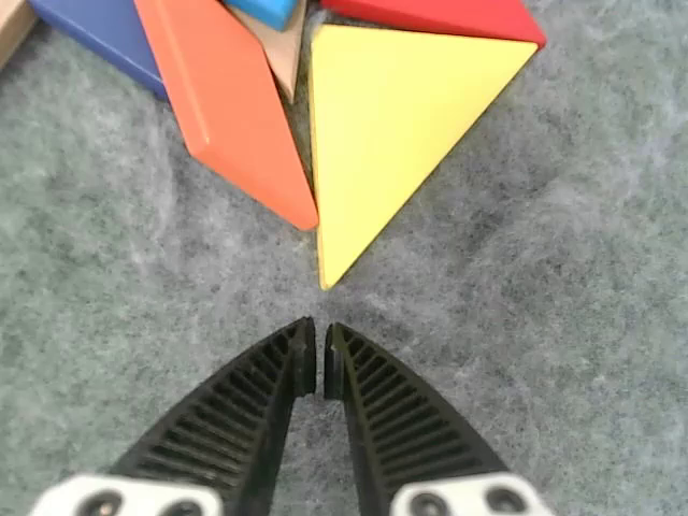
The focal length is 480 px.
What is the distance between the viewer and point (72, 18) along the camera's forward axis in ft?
0.353

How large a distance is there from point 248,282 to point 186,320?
0.018 meters

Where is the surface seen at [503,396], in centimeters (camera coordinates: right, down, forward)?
(4.3, 4.0, 14.1)

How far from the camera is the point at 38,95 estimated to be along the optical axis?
0.114 m

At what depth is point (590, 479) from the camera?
0.147m

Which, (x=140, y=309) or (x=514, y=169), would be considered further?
(x=514, y=169)

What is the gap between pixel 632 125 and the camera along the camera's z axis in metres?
0.153

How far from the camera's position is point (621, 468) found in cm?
15.0

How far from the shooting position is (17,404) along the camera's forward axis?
4.43 inches

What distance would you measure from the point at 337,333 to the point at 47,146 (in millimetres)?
82

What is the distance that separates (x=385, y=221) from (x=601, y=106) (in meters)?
0.081

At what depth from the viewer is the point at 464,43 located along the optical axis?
137 millimetres

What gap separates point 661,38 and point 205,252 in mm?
157

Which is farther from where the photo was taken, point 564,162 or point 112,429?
point 564,162

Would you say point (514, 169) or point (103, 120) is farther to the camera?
point (514, 169)

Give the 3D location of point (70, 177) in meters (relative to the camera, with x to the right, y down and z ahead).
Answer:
(-0.068, -0.019, 0.116)

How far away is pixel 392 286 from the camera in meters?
0.134

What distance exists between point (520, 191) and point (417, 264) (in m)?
0.039

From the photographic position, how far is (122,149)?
0.119 meters

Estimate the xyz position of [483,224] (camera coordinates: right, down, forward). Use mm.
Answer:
(37, -10, 141)

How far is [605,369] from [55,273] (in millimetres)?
155
